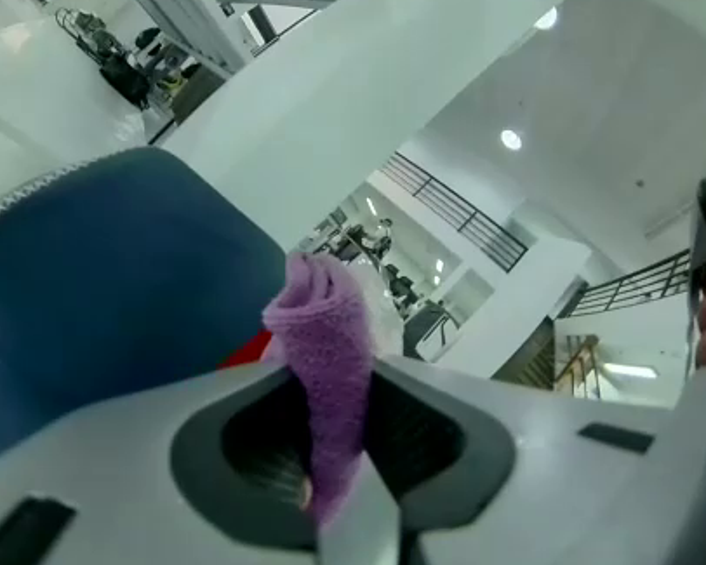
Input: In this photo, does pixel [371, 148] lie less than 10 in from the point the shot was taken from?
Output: no
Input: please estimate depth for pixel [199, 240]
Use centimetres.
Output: around 28.8 cm
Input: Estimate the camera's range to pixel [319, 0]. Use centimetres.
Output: around 57.0 cm
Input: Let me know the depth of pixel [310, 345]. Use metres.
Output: around 0.088 m
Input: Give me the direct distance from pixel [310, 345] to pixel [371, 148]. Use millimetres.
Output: around 444 mm
